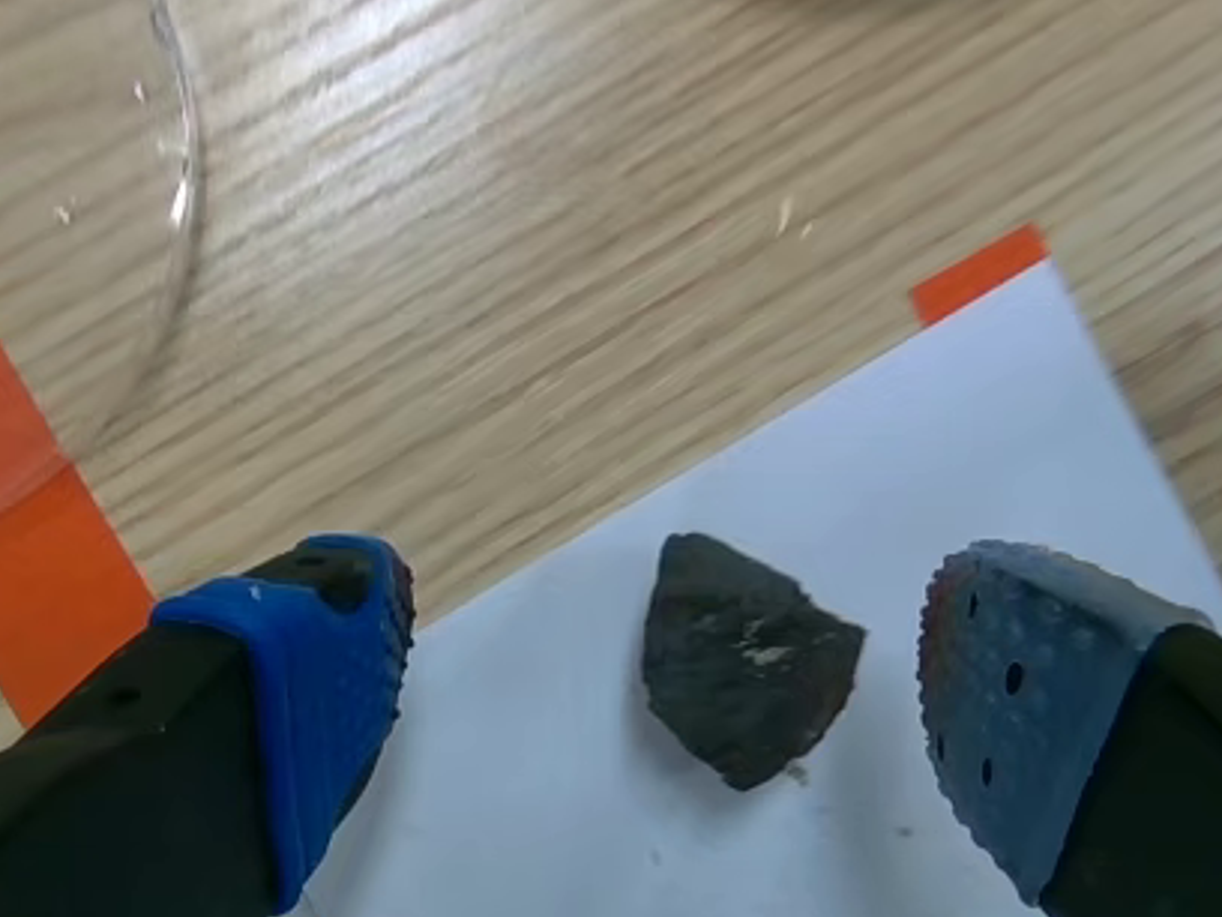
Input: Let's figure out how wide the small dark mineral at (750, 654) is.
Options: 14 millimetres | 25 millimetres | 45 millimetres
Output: 25 millimetres
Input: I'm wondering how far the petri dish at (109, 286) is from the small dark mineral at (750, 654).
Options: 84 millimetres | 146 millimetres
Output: 84 millimetres
